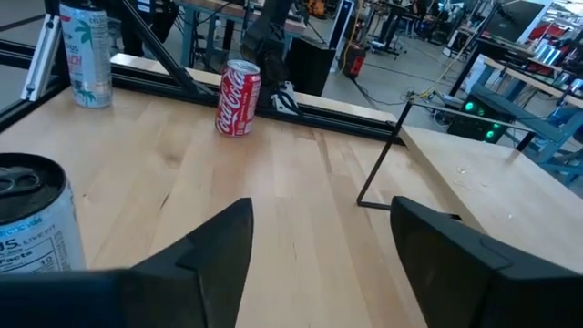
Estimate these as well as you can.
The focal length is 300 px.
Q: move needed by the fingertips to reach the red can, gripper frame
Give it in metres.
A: left: 0.095, then up: 0.019, then forward: 0.407
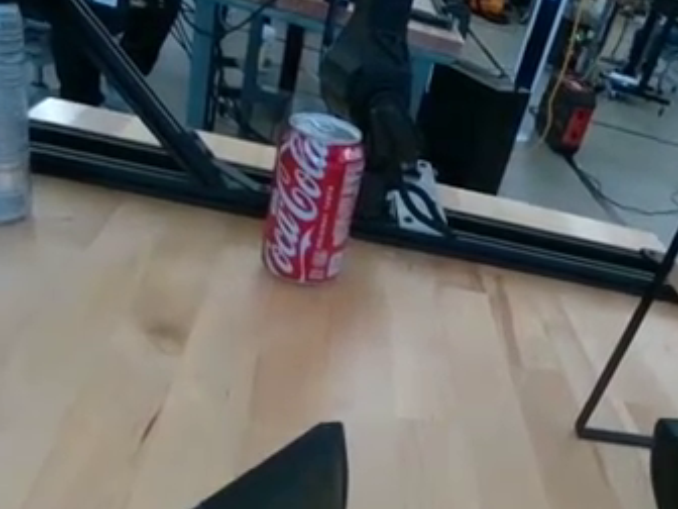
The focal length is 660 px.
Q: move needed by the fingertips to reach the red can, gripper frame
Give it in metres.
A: left: 0.094, then up: 0.022, then forward: 0.407
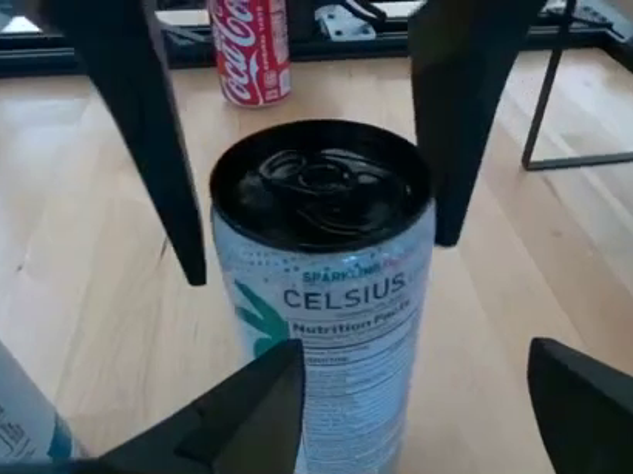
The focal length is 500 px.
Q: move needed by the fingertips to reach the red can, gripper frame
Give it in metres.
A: left: 0.115, then up: 0.111, then forward: 0.372
